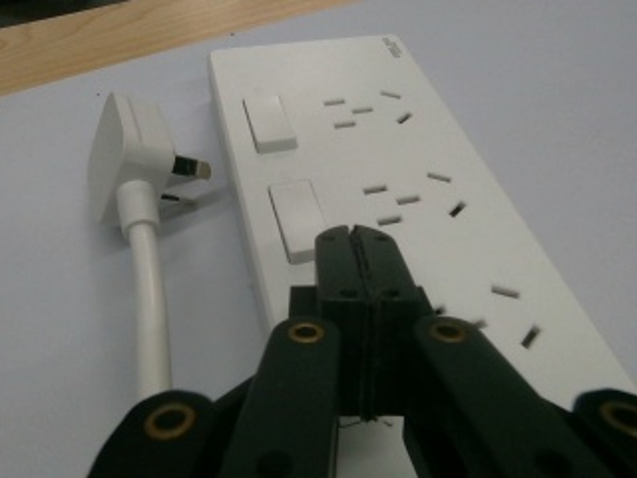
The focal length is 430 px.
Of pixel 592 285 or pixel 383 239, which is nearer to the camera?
pixel 383 239

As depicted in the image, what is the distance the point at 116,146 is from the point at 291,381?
0.101 metres

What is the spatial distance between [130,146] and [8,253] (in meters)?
0.063

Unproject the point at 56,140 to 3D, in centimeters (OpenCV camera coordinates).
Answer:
(-10.8, -4.1, 17.5)

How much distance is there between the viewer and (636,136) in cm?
20.8

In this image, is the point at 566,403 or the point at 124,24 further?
the point at 124,24

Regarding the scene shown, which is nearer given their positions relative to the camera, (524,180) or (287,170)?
(287,170)

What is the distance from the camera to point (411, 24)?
0.250m

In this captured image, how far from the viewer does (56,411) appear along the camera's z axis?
0.385 ft

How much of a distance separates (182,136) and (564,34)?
230 mm

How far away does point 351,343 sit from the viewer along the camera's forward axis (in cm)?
7.9

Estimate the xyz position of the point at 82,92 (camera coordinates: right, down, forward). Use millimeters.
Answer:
(-107, -67, 193)

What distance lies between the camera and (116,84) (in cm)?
19.7

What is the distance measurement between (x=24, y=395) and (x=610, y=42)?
32.9 centimetres

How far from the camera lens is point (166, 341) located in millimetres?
98

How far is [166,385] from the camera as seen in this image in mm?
87

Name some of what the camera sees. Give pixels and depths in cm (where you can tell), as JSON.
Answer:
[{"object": "white cable", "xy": [154, 307]}, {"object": "white power strip", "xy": [403, 190], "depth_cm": 14.1}]

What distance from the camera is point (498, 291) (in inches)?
4.88
